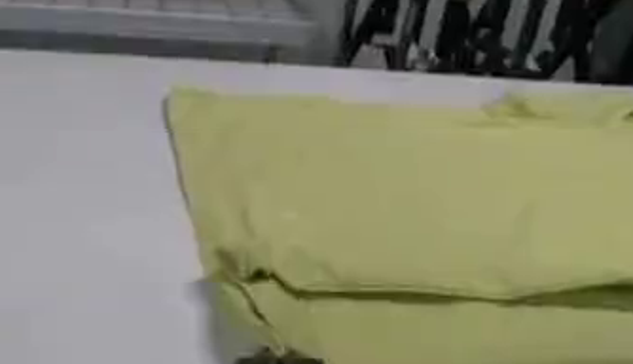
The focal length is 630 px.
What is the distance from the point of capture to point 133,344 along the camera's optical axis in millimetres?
239

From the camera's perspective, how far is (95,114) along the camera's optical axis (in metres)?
0.433

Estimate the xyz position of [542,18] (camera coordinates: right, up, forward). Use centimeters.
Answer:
(47.3, 34.5, 141.1)

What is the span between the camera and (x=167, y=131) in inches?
16.74

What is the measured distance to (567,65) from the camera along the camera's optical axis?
148.9cm

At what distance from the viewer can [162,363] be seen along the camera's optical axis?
0.232 metres

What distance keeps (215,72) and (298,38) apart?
0.490 metres

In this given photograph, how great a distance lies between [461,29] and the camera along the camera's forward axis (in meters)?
1.178

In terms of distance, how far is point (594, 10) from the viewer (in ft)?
4.858

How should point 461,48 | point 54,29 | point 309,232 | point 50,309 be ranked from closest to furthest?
point 50,309 → point 309,232 → point 54,29 → point 461,48

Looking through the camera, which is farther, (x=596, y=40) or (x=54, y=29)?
(x=596, y=40)

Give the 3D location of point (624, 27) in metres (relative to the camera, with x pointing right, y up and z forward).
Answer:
(0.667, 0.335, 1.475)

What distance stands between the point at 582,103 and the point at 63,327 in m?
0.540

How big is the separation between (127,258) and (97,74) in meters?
0.264

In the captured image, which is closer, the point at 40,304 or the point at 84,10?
the point at 40,304

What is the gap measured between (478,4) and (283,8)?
368 mm

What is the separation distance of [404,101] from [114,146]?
272 mm

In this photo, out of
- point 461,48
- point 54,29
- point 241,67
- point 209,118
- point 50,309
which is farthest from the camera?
point 461,48

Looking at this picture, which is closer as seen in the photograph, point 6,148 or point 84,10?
point 6,148

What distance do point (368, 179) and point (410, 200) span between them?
31mm

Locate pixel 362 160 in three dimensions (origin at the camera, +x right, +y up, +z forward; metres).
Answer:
(0.029, 0.014, 0.416)

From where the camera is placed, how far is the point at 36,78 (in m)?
0.477

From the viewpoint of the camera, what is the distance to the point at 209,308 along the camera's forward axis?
0.268 meters
